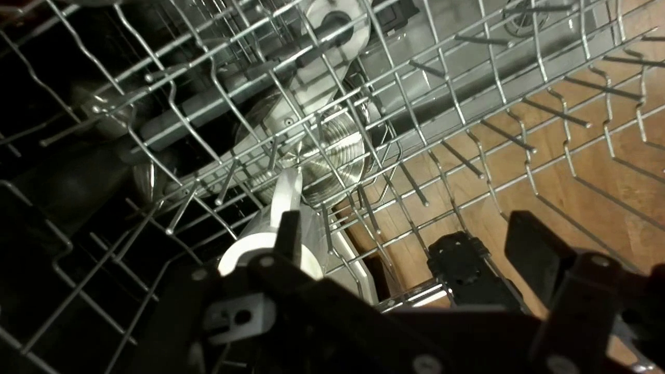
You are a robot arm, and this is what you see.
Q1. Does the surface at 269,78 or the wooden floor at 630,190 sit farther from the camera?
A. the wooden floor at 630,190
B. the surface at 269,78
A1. A. the wooden floor at 630,190

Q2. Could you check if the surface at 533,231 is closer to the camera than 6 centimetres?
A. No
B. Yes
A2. A. No

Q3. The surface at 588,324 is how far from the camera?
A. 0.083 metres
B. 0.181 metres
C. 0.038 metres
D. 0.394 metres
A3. A. 0.083 metres

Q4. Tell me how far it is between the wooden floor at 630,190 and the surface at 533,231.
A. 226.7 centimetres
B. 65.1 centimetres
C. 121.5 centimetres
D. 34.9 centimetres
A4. C. 121.5 centimetres

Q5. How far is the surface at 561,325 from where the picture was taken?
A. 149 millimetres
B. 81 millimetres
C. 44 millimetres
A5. B. 81 millimetres

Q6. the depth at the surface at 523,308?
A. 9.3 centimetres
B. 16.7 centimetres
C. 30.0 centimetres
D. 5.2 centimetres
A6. C. 30.0 centimetres

